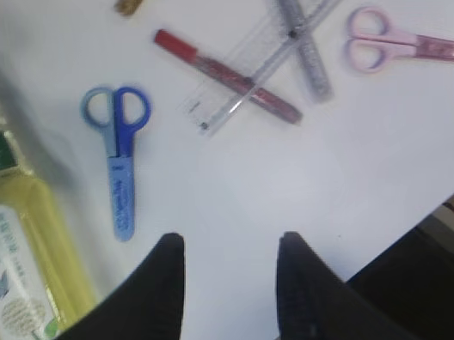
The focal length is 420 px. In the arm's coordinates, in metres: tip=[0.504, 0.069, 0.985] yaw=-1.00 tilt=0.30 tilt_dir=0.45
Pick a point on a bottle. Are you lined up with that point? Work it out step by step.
Bottle: pixel (0, 243)
Going straight down, the gripper lands at: (217, 172)
Gap right in the picture: about -0.142 m
Gap up in the picture: about -0.040 m
Picture right, in the arm's axes = (cos(yaw), sin(yaw)) = (cos(-1.00), sin(-1.00)) = (0.540, -0.841)
Picture up, in the arm's axes = (-sin(yaw), cos(yaw)) = (0.841, 0.540)
Move = gap right * picture right + gap up * picture up = -0.142 * (0.540, -0.841) + (-0.040) * (0.841, 0.540) = (-0.110, 0.098) m
Target = tip + move = (0.504, 0.069) + (-0.110, 0.098) = (0.394, 0.167) m
Length of the move = sqrt((-0.110)^2 + 0.098^2) = 0.147 m
Lined up (within 0.02 m)? 0.147 >= 0.02, so no
